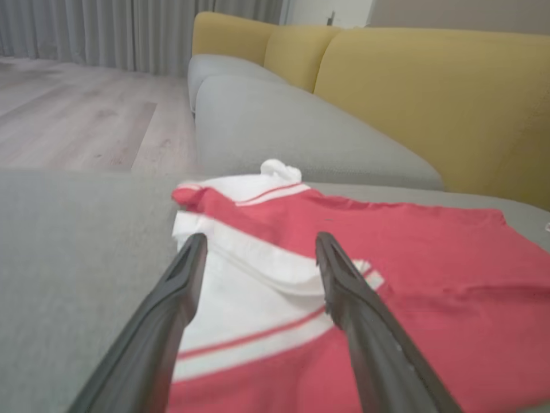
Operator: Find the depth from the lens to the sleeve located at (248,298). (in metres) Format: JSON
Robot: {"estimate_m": 0.167}
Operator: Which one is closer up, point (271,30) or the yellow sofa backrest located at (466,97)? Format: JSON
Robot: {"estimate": "yellow sofa backrest located at (466,97)"}
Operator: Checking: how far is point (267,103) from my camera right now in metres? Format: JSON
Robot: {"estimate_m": 0.887}
